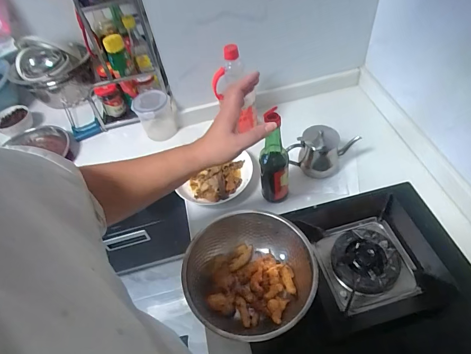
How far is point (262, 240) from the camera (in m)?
0.56
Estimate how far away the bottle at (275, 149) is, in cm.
69.0
